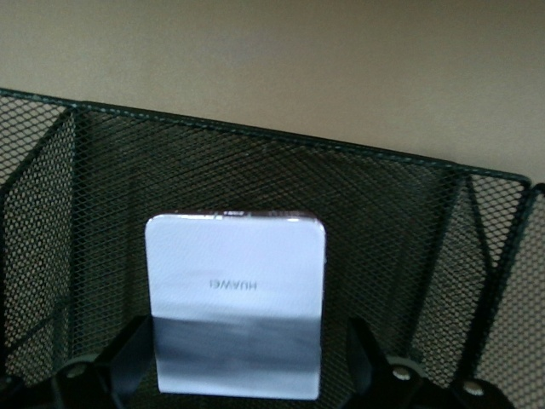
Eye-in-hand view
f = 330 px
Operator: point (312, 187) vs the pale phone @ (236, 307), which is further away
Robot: Looks like point (312, 187).
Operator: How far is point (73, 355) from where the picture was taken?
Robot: Depth: 23.1 cm.
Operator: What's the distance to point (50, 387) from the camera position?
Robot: 10.0 cm, roughly.
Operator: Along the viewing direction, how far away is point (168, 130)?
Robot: Its depth is about 20.1 cm.
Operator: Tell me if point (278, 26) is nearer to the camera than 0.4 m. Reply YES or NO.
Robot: YES
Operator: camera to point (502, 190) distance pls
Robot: About 16.2 cm.
